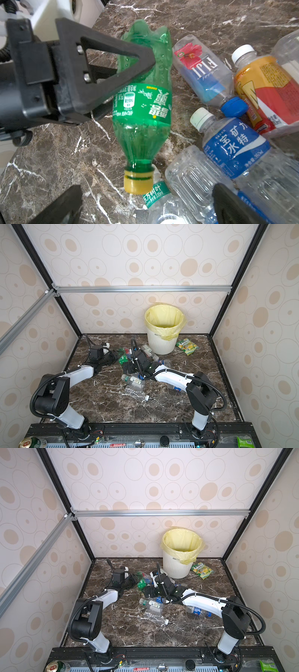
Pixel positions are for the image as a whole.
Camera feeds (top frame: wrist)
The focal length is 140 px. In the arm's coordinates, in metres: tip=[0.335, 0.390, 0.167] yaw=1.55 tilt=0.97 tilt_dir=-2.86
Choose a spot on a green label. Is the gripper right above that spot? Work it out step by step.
Green label: at (157, 193)
Where the gripper would land: (176, 186)
Offset right in the picture ≈ -0.028 m
Offset up in the picture ≈ -0.009 m
Picture right, in the arm's axes = (cos(yaw), sin(yaw)) = (cos(1.55), sin(1.55)) = (0.021, 1.000)
Picture up, in the arm's axes = (-sin(yaw), cos(yaw)) = (-1.000, 0.021)
Move = offset right × picture right + offset up × picture up = -0.028 × (0.021, 1.000) + (-0.009) × (-1.000, 0.021) = (0.008, -0.028) m
New position = tip + move = (0.335, 0.390) + (0.008, -0.028) = (0.343, 0.362) m
Distance to move = √(0.008² + (-0.028)²) = 0.029 m
Lined up (within 0.02 m)? 0.029 ≥ 0.02, so no
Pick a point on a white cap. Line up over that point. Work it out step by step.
White cap: at (242, 52)
Where the gripper would land: (176, 186)
Offset right in the picture ≈ 0.119 m
Offset up in the picture ≈ 0.175 m
Picture right, in the arm's axes = (cos(yaw), sin(yaw)) = (cos(1.55), sin(1.55)) = (0.021, 1.000)
Picture up, in the arm's axes = (-sin(yaw), cos(yaw)) = (-1.000, 0.021)
Move = offset right × picture right + offset up × picture up = 0.119 × (0.021, 1.000) + 0.175 × (-1.000, 0.021) = (-0.173, 0.123) m
New position = tip + move = (0.335, 0.390) + (-0.173, 0.123) = (0.162, 0.513) m
Distance to move = √((-0.173)² + 0.123²) = 0.212 m
Already lined up (within 0.02 m)? 0.212 ≥ 0.02, so no
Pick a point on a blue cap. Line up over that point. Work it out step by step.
Blue cap: at (234, 107)
Where the gripper would land: (176, 186)
Offset right in the picture ≈ 0.089 m
Offset up in the picture ≈ 0.093 m
Picture right, in the arm's axes = (cos(yaw), sin(yaw)) = (cos(1.55), sin(1.55)) = (0.021, 1.000)
Picture up, in the arm's axes = (-sin(yaw), cos(yaw)) = (-1.000, 0.021)
Move = offset right × picture right + offset up × picture up = 0.089 × (0.021, 1.000) + 0.093 × (-1.000, 0.021) = (-0.091, 0.091) m
New position = tip + move = (0.335, 0.390) + (-0.091, 0.091) = (0.244, 0.481) m
Distance to move = √((-0.091)² + 0.091²) = 0.129 m
Already lined up (within 0.02 m)? 0.129 ≥ 0.02, so no
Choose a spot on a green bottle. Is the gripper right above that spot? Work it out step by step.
Green bottle: at (142, 110)
Where the gripper would land: (176, 186)
Offset right in the picture ≈ -0.003 m
Offset up in the picture ≈ 0.059 m
Picture right, in the arm's axes = (cos(yaw), sin(yaw)) = (cos(1.55), sin(1.55)) = (0.021, 1.000)
Picture up, in the arm's axes = (-sin(yaw), cos(yaw)) = (-1.000, 0.021)
Move = offset right × picture right + offset up × picture up = -0.003 × (0.021, 1.000) + 0.059 × (-1.000, 0.021) = (-0.059, -0.002) m
New position = tip + move = (0.335, 0.390) + (-0.059, -0.002) = (0.276, 0.388) m
Distance to move = √((-0.059)² + (-0.002)²) = 0.059 m
Lined up (within 0.02 m)? 0.059 ≥ 0.02, so no
